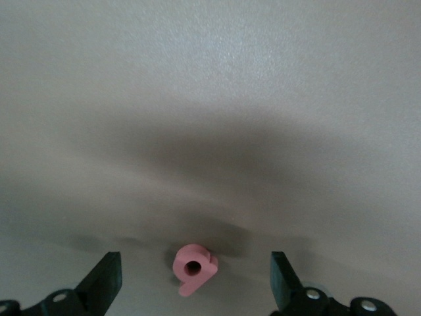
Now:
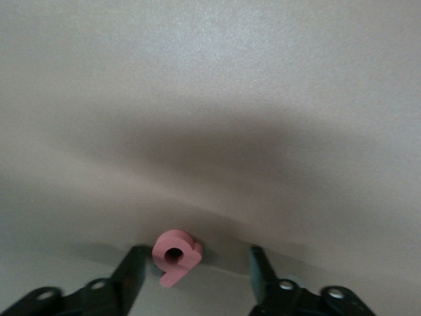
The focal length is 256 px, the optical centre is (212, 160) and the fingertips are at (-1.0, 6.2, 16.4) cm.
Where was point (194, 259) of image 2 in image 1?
[211, 271]
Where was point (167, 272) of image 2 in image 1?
[186, 283]
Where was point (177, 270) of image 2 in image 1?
[195, 281]
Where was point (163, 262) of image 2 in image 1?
[182, 273]
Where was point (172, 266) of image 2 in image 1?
[190, 277]
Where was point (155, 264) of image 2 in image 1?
[175, 275]
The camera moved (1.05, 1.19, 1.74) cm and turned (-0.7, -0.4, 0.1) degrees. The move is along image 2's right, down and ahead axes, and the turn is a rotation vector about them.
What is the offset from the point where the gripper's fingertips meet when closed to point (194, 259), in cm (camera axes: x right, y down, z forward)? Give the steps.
Match in image 1: (211, 271)
Lens distortion: small
With the camera's turn undone = (211, 271) rotated by (0.7, 0.4, -0.1) degrees = (213, 267)
Parallax in x = 213 − 194 = 19 px
Pixels from centre = 213 − 212 = 1 px
Depth = (focal length × move right − pixels from centre × move ahead) ÷ parallax = (256 × 1.05 − 1 × 1.74) ÷ 19 = (268.8 − 1.74) ÷ 19 = 267.06 ÷ 19 = 14.1 cm
Right of the camera = (x − centre x) × depth ÷ focal length = (194 − 212) × 14.1 ÷ 256 = -1.0 cm
Down from the camera = (y − centre y) × depth ÷ focal length = (259 − 160) × 14.1 ÷ 256 = 5.5 cm
Offset = (right, down, depth) − fingertips = (-1.0, 5.5, 14.1) − (-1.0, 6.2, 16.4) = (0.0, -0.7, -2.3) cm
Between the fingers? yes
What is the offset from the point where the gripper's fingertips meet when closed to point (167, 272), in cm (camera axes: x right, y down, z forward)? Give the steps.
Match in image 1: (186, 283)
Lens distortion: small
With the camera's turn undone = (186, 283) rotated by (0.7, 0.4, -0.1) degrees = (188, 279)
Parallax in x = 188 − 167 = 21 px
Pixels from centre = 188 − 212 = -24 px
Depth = (focal length × move right − pixels from centre × move ahead) ÷ parallax = (256 × 1.05 − (-24) × 1.74) ÷ 21 = (268.8 − (-41.76)) ÷ 21 = 310.56 ÷ 21 = 14.8 cm
Right of the camera = (x − centre x) × depth ÷ focal length = (167 − 212) × 14.8 ÷ 256 = -2.6 cm
Down from the camera = (y − centre y) × depth ÷ focal length = (272 − 160) × 14.8 ÷ 256 = 6.5 cm
Offset = (right, down, depth) − fingertips = (-2.6, 6.5, 14.8) − (-1.0, 6.2, 16.4) = (-1.6, 0.3, -1.6) cm
Between the fingers? yes
